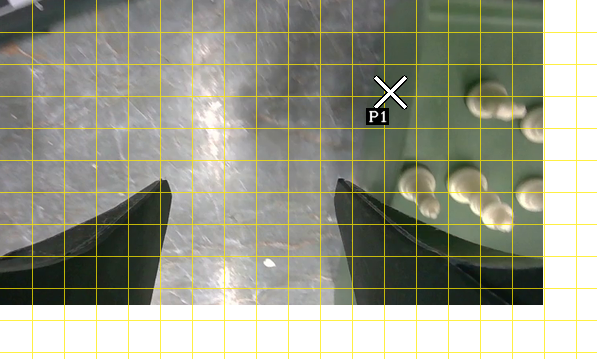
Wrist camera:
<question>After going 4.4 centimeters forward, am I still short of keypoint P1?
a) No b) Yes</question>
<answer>b</answer>
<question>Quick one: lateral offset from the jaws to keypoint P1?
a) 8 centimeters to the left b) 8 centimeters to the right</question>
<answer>b</answer>
